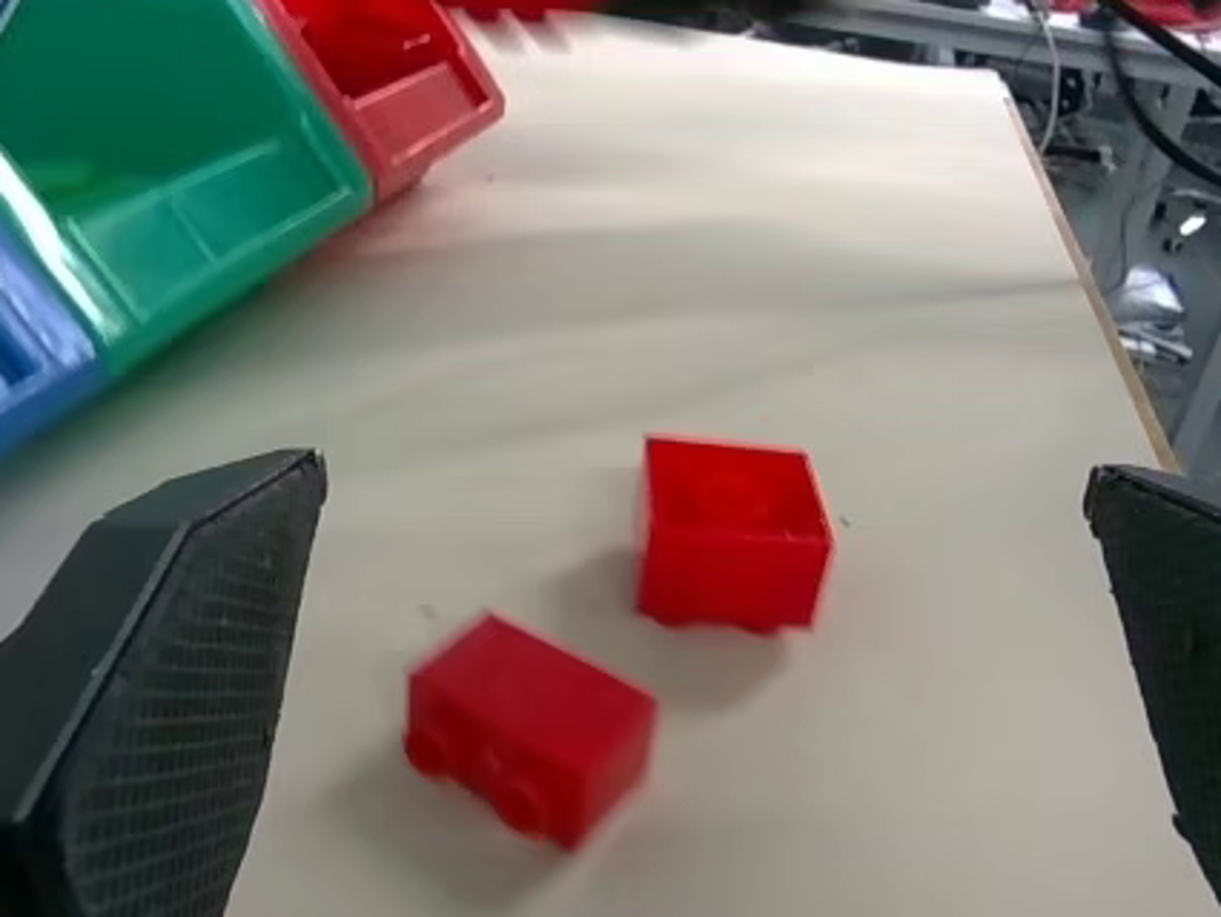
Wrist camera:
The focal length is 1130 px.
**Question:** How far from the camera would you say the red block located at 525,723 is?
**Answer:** 156mm, roughly.

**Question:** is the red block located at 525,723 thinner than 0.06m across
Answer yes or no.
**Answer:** Yes

